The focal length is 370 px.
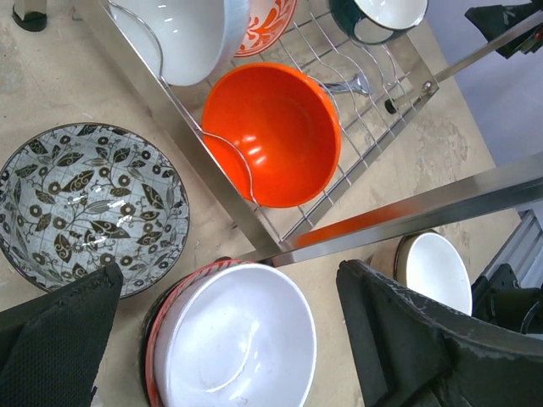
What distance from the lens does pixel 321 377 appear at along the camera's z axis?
357 millimetres

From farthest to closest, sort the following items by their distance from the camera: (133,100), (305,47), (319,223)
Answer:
(305,47)
(319,223)
(133,100)

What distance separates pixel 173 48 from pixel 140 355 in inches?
9.56

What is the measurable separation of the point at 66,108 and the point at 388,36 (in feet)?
1.13

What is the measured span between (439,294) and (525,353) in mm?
410

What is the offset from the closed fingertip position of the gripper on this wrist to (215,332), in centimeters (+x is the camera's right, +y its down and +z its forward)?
(-2.5, 6.4, 10.6)

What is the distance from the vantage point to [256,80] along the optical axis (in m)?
0.28

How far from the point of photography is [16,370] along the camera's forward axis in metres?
0.08

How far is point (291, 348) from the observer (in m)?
0.26

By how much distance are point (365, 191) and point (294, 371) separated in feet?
0.91

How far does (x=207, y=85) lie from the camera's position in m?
0.37

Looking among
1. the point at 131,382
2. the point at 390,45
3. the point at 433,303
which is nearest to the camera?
the point at 433,303

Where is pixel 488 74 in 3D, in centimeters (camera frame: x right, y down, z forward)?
(41.5, -24.8, 71.4)

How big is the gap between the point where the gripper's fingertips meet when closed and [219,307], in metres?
0.12

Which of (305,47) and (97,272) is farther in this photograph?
(305,47)

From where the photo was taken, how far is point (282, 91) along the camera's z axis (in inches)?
11.18

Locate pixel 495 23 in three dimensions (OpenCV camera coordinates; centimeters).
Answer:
(29.7, -23.9, 49.5)

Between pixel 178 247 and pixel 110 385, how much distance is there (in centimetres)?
11.1

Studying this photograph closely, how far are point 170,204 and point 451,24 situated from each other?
70.5 centimetres

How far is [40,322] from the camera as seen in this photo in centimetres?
8.8

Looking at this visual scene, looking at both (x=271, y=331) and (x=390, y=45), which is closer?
(x=271, y=331)

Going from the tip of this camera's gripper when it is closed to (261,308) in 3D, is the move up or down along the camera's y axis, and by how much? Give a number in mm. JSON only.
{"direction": "down", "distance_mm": 49}

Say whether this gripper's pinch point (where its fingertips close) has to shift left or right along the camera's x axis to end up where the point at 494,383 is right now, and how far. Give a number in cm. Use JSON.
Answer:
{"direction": "right", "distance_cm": 5.2}

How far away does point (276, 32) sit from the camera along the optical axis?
0.32 metres

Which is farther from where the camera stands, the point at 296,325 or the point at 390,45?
the point at 390,45

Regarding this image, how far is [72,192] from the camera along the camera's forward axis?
0.26 m

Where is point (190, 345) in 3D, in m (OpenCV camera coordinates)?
(-0.054, 0.095, 0.240)
